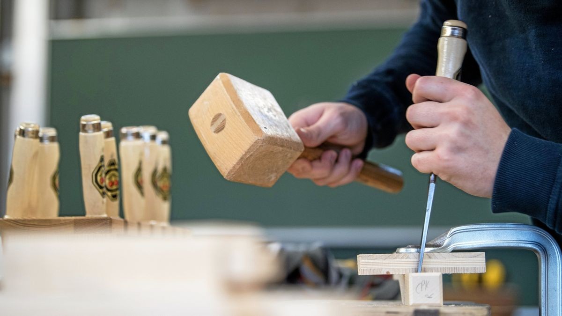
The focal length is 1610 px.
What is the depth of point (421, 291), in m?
1.581
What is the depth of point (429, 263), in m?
1.601
